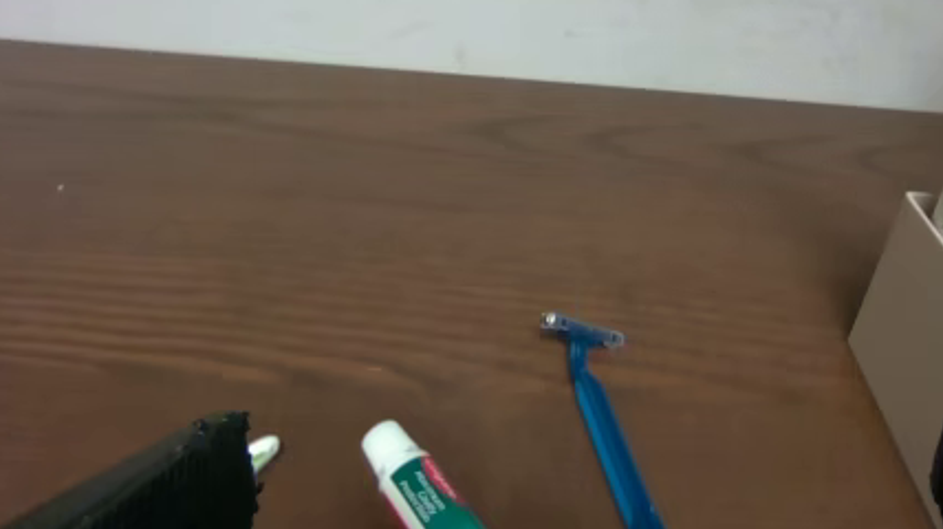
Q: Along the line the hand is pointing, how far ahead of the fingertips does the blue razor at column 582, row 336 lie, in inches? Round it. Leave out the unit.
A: 8
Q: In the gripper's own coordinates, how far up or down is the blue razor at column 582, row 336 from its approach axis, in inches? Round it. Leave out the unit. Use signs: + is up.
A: -6
